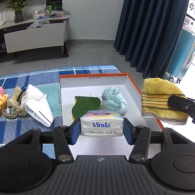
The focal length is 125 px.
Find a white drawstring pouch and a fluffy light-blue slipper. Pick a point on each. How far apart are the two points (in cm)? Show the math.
White drawstring pouch: at (38, 104), depth: about 23.1 cm
Fluffy light-blue slipper: at (114, 99), depth: about 27.5 cm
Offset across the image: about 15.9 cm
Depth offset = 27.5 - 23.1 = 4.4 cm
Total distance = sqrt(offset across the image^2 + depth offset^2) = sqrt(15.9^2 + 4.4^2) = 16.5 cm
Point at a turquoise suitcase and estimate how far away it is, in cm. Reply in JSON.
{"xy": [183, 53], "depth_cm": 92.2}
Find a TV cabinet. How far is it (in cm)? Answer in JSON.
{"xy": [34, 37], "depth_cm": 81.3}
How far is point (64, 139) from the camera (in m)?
0.081
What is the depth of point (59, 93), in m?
0.323
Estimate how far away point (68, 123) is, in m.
0.260
